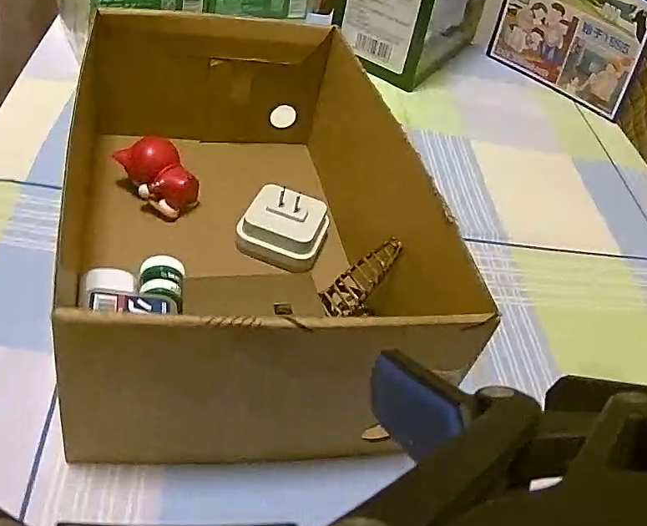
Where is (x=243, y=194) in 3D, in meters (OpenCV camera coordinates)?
(-0.068, -0.059, 0.530)

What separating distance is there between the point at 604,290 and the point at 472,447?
53.9 cm

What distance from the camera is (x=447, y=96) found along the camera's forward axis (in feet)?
2.506

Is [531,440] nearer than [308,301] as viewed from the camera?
Yes

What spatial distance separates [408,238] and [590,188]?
1.318 feet

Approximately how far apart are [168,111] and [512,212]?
0.352 metres

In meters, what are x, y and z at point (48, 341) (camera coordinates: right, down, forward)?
(-0.175, 0.054, 0.374)

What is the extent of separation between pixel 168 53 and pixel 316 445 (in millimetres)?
344

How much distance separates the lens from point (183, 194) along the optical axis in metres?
0.478

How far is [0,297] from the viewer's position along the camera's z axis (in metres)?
0.388

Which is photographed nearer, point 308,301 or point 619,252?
point 308,301

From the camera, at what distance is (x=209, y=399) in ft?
0.957

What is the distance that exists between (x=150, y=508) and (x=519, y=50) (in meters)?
0.807

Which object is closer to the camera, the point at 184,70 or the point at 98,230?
the point at 98,230

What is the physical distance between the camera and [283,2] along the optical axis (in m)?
0.671

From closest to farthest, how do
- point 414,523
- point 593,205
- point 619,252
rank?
point 414,523 < point 619,252 < point 593,205

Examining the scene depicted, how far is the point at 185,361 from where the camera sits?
0.879 feet

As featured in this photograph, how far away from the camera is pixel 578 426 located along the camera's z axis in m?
0.095

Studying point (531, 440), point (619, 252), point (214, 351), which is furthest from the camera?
point (619, 252)

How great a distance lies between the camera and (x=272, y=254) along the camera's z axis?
47.0 cm

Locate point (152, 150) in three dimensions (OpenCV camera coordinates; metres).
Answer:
(-0.134, -0.089, 0.475)

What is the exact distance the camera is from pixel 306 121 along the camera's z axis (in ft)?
1.918

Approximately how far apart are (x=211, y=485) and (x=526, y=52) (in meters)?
0.775
